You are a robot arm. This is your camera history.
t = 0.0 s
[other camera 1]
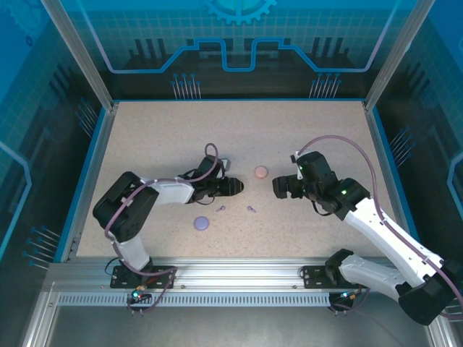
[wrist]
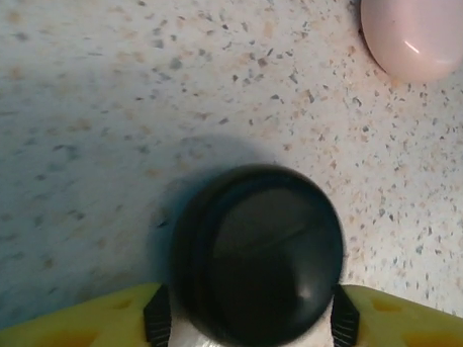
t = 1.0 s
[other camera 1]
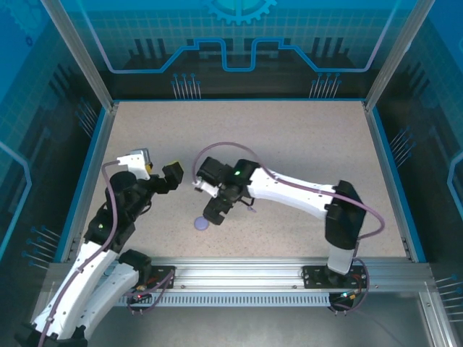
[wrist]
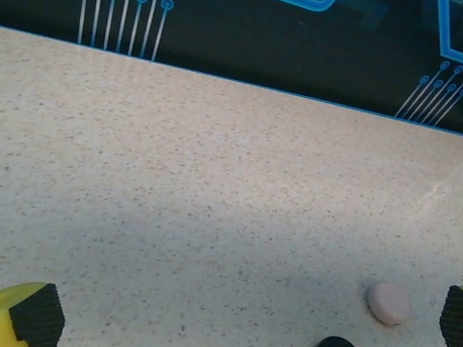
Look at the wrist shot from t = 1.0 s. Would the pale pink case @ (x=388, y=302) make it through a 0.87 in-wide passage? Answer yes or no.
no

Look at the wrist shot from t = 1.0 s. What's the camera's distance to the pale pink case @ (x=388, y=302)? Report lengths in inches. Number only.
17.0

